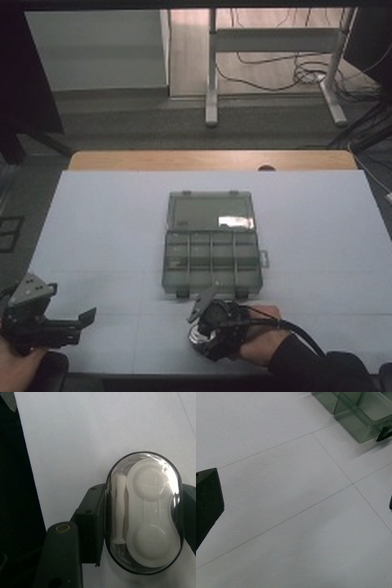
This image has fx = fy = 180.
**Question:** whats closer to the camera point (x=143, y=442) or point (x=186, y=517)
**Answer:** point (x=186, y=517)

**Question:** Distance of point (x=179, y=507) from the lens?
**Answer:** 7.9 cm

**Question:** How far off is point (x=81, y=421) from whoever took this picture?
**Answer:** 12.2 cm

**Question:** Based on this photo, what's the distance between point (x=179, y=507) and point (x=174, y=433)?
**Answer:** 5.5 cm

